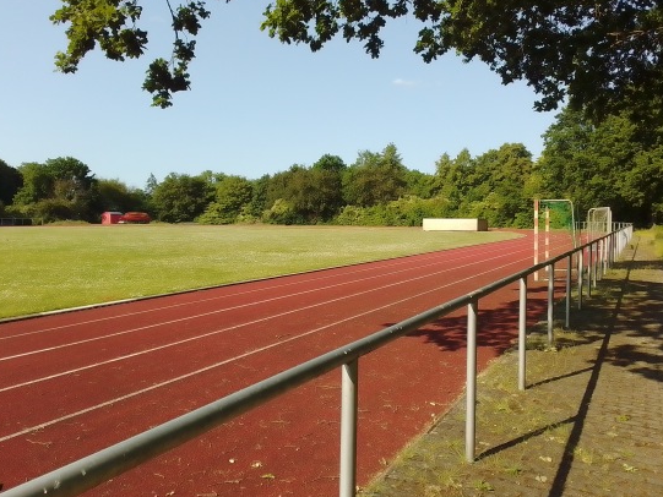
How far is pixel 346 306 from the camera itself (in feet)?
37.8

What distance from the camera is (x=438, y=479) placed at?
3527 millimetres

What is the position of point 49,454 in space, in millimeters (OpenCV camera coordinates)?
(-2127, 1559, 4387)

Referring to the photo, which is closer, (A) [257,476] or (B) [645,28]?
(A) [257,476]

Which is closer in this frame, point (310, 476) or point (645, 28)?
point (310, 476)

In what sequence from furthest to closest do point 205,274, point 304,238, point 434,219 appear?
1. point 434,219
2. point 304,238
3. point 205,274

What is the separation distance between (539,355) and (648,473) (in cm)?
313

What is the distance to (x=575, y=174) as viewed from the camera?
53.3 m

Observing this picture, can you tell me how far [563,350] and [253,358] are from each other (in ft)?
12.3

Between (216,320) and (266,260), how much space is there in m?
14.3

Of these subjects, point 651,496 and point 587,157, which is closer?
point 651,496

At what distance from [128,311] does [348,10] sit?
671cm

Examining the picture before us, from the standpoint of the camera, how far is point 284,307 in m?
11.4

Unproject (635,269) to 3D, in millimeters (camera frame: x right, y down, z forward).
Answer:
(9369, 665, 17997)

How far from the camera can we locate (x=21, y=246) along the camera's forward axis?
3249cm

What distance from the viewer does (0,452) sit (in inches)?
175

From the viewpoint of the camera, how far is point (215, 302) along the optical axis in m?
12.1

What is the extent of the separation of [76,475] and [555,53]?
9323 mm

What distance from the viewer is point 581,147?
61.7 m

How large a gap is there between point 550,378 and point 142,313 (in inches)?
298

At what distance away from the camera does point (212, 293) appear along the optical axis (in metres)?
13.7

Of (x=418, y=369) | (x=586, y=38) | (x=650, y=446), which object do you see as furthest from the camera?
(x=586, y=38)

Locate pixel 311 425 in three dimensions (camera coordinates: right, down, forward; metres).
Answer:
(-0.16, 1.46, 4.78)
